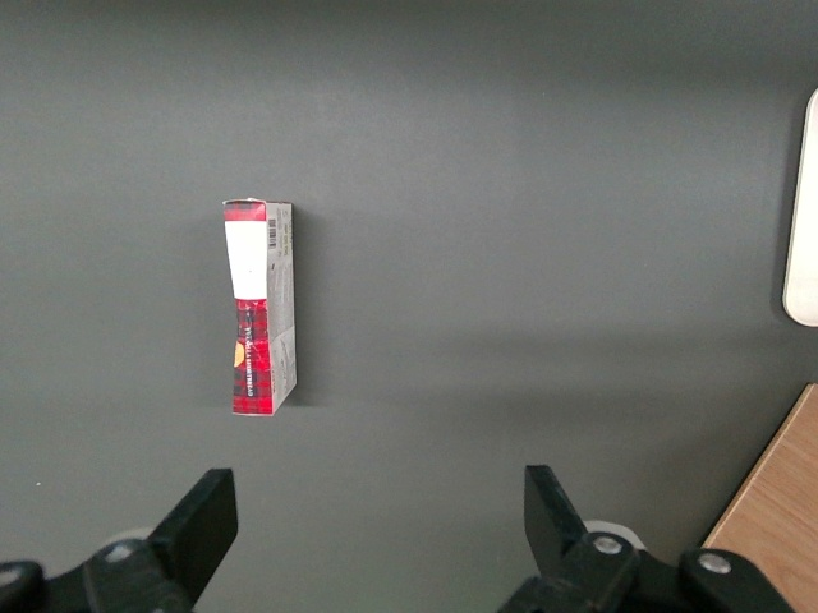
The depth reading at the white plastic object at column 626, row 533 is 61.6cm.
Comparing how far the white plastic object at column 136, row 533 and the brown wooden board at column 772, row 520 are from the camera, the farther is the white plastic object.
